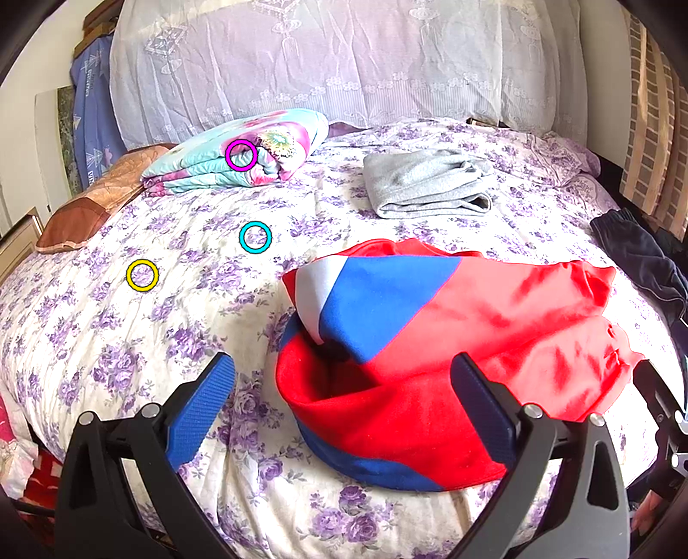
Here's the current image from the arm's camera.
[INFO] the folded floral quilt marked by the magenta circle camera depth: 49.4 centimeters
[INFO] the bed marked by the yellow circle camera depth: 29.5 centimeters
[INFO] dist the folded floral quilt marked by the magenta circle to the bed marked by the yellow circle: 33.7 centimeters
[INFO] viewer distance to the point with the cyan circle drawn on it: 34.2 centimeters
